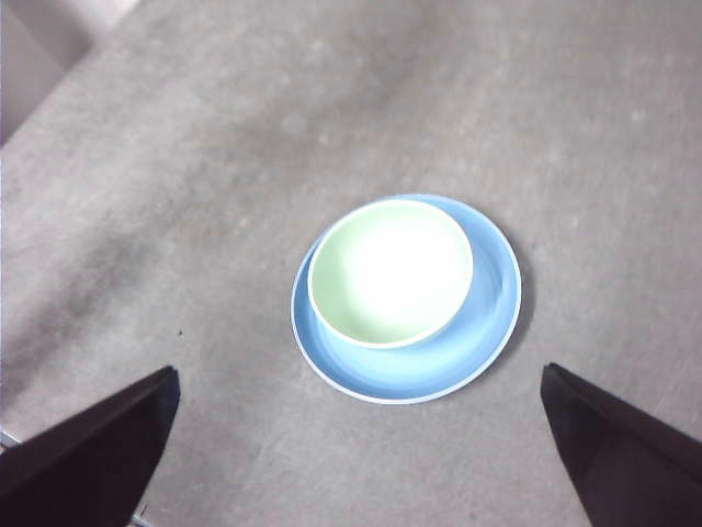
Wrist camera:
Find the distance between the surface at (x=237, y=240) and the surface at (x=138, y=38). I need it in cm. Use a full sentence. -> Measured in 3D, the distance from the surface at (x=237, y=240) to the surface at (x=138, y=38) is 50 cm.
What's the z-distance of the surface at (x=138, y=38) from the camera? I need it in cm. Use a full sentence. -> The camera is separated from the surface at (x=138, y=38) by 81 cm.
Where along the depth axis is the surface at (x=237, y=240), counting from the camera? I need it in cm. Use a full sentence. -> The surface at (x=237, y=240) sits 53 cm from the camera.
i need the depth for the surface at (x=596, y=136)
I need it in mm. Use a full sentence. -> The depth of the surface at (x=596, y=136) is 481 mm.
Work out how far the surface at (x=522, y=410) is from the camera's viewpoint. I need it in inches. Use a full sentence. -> Along the camera's viewing axis, the surface at (x=522, y=410) is 15 in out.
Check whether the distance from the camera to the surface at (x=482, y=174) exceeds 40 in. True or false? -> False
